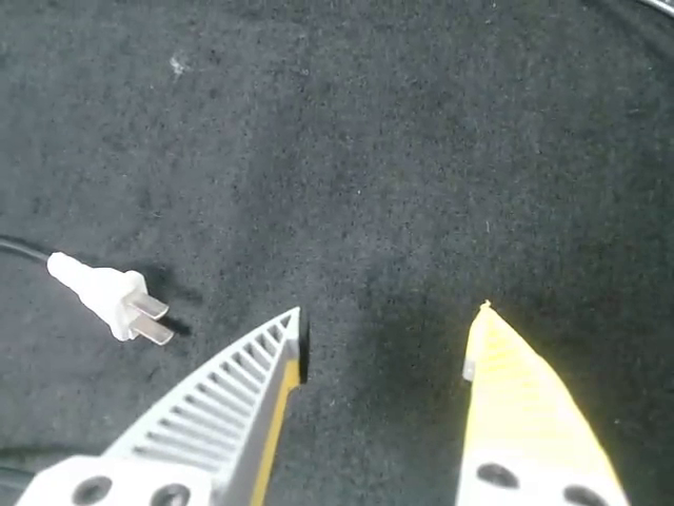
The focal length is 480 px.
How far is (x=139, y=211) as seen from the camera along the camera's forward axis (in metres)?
0.174

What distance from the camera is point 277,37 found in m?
0.178

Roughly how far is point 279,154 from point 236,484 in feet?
0.387

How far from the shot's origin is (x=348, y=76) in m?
0.173

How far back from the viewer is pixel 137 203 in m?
0.175

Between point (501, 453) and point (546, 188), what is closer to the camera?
point (501, 453)

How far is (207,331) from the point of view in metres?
0.167

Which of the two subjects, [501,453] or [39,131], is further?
[39,131]

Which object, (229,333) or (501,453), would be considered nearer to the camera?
(501,453)

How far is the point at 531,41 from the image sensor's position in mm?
169

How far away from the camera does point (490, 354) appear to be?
0.359 ft

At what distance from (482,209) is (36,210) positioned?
0.530 ft

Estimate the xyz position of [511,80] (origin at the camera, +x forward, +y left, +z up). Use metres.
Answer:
(0.168, -0.065, 0.058)

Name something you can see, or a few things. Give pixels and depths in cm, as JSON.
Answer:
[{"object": "white two-prong plug", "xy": [104, 300], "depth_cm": 15.8}]

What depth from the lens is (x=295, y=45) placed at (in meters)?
0.176

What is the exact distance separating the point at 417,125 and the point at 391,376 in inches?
3.42

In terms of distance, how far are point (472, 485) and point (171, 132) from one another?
0.152 metres

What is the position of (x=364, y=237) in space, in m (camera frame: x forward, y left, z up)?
(0.166, -0.014, 0.003)
